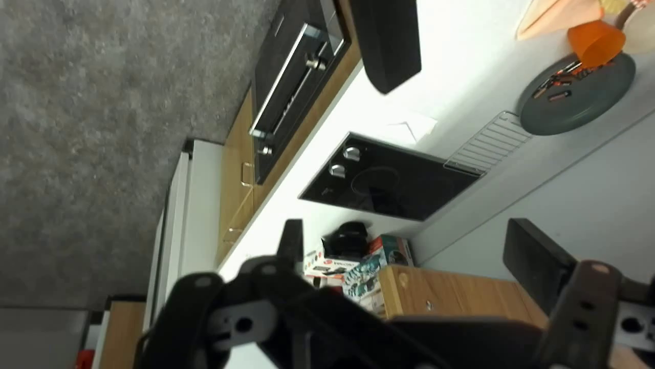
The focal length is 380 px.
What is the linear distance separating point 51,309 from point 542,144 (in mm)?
4339

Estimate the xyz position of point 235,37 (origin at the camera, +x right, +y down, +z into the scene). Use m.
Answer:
(-0.395, -0.626, 1.595)

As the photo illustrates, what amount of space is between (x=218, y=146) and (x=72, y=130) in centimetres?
71.7

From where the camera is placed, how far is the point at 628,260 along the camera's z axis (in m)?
0.798

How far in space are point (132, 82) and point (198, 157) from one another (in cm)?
47.1

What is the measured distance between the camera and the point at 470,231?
113.3 centimetres

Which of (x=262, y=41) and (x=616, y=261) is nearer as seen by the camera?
(x=616, y=261)

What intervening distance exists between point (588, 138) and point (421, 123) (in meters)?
0.397

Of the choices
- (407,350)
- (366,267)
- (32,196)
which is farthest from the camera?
(32,196)

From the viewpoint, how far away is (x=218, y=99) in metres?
1.842

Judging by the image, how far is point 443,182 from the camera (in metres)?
1.075

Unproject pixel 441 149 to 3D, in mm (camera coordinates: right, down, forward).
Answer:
(291, -91, 970)

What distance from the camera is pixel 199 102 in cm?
184.8

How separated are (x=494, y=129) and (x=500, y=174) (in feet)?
0.601

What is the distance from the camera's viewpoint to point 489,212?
3.562ft

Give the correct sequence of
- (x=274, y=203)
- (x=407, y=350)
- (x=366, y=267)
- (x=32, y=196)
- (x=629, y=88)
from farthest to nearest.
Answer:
(x=32, y=196), (x=366, y=267), (x=274, y=203), (x=629, y=88), (x=407, y=350)

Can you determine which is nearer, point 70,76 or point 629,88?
point 629,88

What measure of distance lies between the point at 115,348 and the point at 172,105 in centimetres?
228.0

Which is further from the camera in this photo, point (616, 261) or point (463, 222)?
point (463, 222)

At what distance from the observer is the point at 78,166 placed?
2110 millimetres

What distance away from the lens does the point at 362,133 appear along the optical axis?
897 millimetres

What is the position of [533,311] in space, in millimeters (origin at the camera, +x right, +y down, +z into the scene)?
(217, 134, 397)

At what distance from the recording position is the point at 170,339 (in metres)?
0.087
